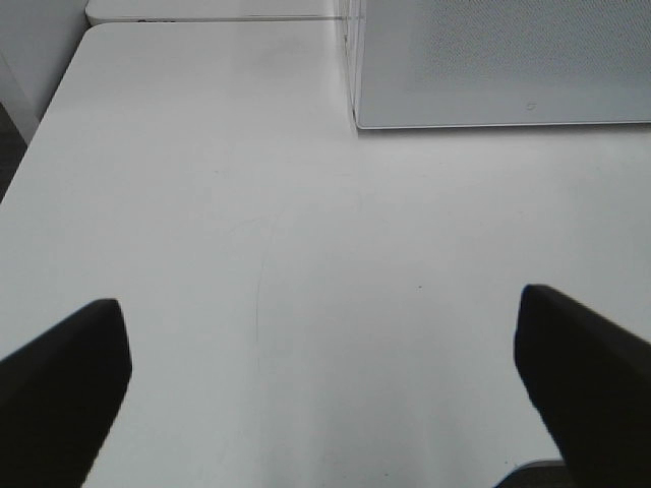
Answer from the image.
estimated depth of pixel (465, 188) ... 49 cm
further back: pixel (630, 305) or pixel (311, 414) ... pixel (630, 305)
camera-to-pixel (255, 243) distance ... 45 cm
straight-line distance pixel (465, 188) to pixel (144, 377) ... 33 cm
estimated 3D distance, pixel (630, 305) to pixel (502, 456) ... 17 cm
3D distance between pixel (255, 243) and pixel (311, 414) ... 16 cm
